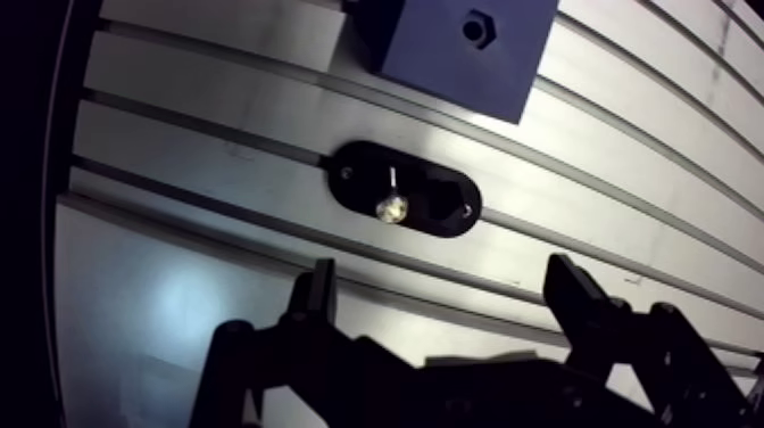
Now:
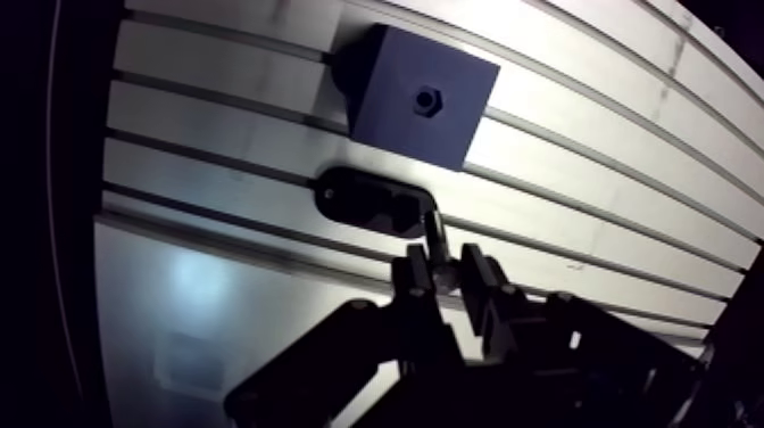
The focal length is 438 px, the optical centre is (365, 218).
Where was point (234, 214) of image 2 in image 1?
[225, 200]
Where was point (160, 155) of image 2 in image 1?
[142, 122]
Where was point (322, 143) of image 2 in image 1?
[339, 111]
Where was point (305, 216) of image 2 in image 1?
[314, 206]
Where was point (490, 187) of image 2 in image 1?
[540, 174]
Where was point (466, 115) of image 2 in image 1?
[524, 50]
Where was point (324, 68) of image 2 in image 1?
[345, 18]
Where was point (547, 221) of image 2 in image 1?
[603, 221]
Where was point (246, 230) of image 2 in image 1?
[239, 222]
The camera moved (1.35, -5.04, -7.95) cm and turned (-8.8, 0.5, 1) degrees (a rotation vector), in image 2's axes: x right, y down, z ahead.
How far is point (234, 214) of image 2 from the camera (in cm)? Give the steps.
Same point in image 1: (225, 200)
Lens distortion: small
Without the rotation = (225, 200) rotated by (8.8, -0.5, -1) degrees = (217, 134)
Parallax in y = 134 - 214 = -80 px
Pixels from centre = 134 - 218 = -84 px
Depth = (focal length * move down - pixels from centre * move ahead) / parallax = (438 * (-5.04) - (-84) * (-7.95)) / (-80) = (-2207.52 - 667.8) / (-80) = -2875.32 / (-80) = 35.9 cm
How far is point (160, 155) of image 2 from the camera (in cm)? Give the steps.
Same point in image 1: (142, 122)
Lens distortion: too large to triangulate
Depth: about 32.8 cm
